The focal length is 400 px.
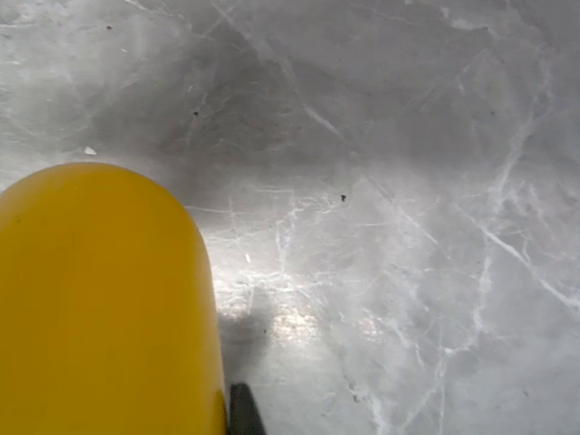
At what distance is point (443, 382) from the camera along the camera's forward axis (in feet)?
0.755

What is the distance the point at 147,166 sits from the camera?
200 mm

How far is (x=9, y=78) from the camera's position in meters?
0.186

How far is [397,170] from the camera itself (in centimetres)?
20.8

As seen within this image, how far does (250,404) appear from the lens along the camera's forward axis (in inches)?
3.32

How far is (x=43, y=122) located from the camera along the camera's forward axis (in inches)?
7.56

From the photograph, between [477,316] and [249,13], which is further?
[477,316]

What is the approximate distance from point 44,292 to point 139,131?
144mm

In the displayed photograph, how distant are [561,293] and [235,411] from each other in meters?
0.196

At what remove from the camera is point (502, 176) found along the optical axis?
0.211m

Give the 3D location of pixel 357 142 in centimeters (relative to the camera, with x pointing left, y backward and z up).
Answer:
(-3.1, -20.4, 3.5)

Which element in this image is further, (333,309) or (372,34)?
(333,309)

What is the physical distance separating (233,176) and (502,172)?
126 mm

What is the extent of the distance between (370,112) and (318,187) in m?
0.041

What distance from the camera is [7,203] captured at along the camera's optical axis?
89 millimetres

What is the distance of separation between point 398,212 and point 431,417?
0.333 feet

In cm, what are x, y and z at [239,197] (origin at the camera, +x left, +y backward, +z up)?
(2.7, -20.6, 1.0)

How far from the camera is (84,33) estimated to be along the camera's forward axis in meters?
0.184

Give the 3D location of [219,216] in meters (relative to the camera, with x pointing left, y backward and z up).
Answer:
(0.037, -0.208, 0.001)

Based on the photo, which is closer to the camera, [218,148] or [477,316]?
[218,148]

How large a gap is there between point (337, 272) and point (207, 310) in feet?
0.413
